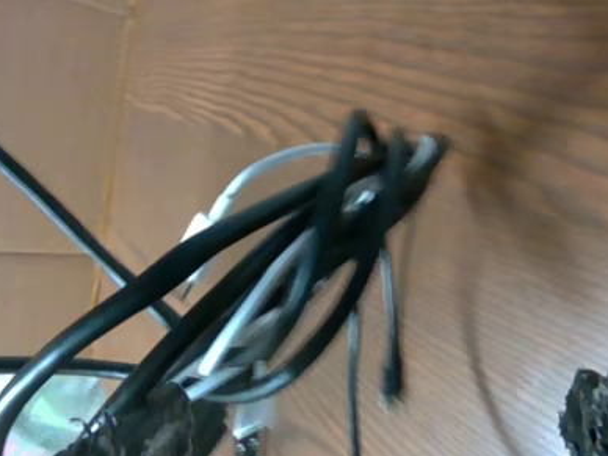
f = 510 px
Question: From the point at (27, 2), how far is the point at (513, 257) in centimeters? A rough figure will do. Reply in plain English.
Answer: It comes to 78 cm.

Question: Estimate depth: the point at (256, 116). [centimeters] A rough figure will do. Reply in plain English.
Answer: Its depth is about 45 cm.

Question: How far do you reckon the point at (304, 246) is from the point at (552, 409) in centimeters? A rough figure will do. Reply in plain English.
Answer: 14 cm or so.

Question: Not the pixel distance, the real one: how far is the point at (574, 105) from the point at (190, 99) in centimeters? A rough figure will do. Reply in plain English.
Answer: I get 46 cm.

